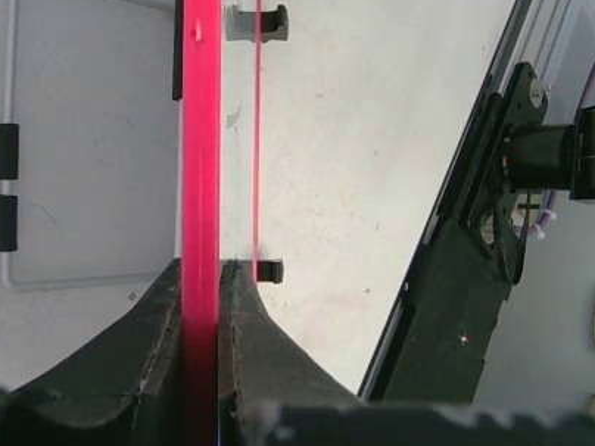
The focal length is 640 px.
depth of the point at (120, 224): Approximately 13.3 inches.
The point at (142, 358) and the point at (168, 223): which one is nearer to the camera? The point at (142, 358).
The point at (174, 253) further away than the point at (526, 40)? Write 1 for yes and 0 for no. 0
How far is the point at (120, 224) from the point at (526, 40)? Approximately 20.0 inches.
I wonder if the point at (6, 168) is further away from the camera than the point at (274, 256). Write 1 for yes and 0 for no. 0
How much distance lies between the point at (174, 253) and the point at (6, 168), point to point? Approximately 4.4 inches.
